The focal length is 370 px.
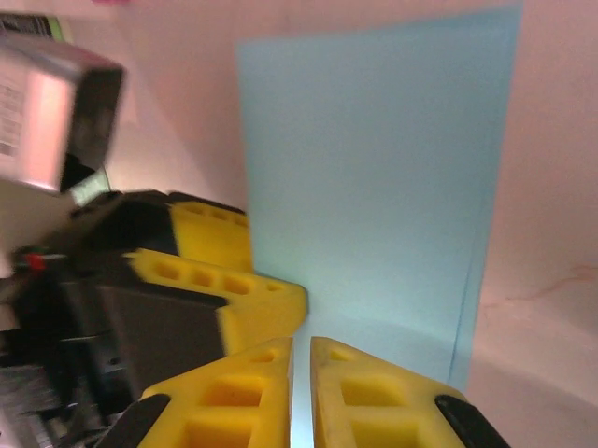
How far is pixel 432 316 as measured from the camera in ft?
0.399

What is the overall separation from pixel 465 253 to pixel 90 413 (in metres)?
0.136

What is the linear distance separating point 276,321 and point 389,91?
8.5cm

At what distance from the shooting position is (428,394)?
0.064m

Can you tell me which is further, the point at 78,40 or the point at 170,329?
the point at 78,40

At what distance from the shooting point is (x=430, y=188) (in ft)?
0.361

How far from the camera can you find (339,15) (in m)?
0.120

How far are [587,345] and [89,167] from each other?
163 millimetres

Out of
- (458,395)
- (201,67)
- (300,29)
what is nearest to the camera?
(458,395)

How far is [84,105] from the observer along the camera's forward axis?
11.7cm

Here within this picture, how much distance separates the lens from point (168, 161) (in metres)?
0.278

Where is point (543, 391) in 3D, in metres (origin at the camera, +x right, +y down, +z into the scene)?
(0.067, 0.046, 0.099)

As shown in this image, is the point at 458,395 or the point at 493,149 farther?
the point at 493,149

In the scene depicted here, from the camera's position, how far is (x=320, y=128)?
0.131m

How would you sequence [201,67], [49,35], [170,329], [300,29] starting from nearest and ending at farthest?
[170,329], [300,29], [201,67], [49,35]

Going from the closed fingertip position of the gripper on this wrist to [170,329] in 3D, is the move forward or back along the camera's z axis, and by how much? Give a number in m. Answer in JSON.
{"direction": "forward", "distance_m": 0.020}

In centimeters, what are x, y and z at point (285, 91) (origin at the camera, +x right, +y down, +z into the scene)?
(-0.4, -4.9, 13.5)

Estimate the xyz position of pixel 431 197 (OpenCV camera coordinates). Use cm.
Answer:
(4.0, -0.8, 11.0)

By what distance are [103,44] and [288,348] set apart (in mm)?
365

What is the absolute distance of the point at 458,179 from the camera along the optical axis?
0.102 m

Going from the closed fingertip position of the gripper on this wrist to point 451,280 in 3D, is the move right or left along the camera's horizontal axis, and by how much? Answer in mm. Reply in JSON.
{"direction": "right", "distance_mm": 46}

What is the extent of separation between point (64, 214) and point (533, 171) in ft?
0.566

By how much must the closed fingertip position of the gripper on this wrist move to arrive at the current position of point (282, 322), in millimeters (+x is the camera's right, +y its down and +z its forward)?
(-7, 2, 40)

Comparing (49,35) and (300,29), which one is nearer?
(300,29)

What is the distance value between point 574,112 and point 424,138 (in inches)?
1.44

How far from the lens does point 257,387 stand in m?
0.070

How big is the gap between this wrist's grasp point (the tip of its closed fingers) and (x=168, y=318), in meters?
0.045
